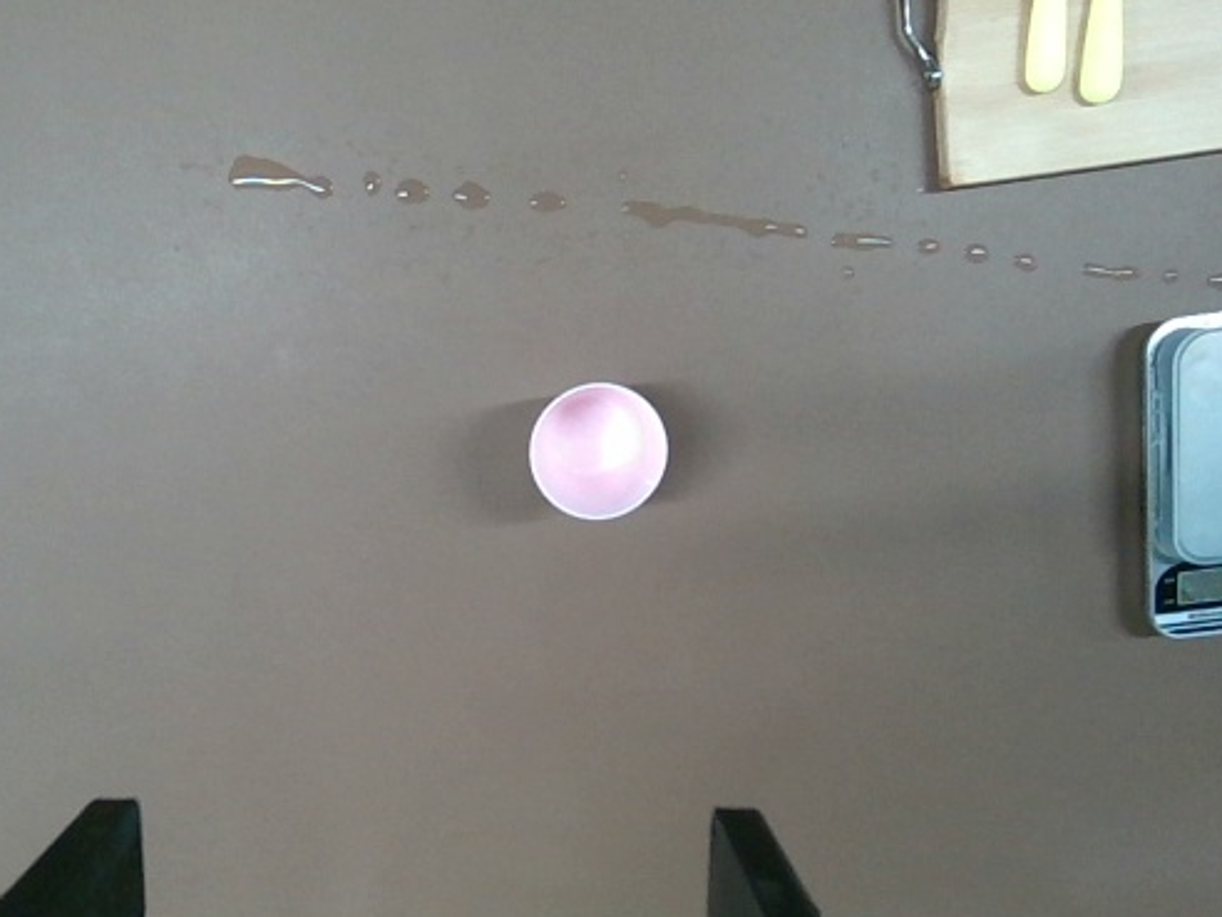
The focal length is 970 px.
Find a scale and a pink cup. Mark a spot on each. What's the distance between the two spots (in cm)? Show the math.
Scale: pixel (1213, 361), depth ≈ 56.0 cm
Pink cup: pixel (599, 443), depth ≈ 61.5 cm
Gap across the image ≈ 35.8 cm
Depth gap = 61.5 - 56.0 = 5.5 cm
Straight-line distance = sqrt(gap across the image^2 + depth gap^2) = sqrt(35.8^2 + 5.5^2) = 36.2 cm
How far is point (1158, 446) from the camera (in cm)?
58.1
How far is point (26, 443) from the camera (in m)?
0.633
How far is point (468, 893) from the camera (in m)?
0.682
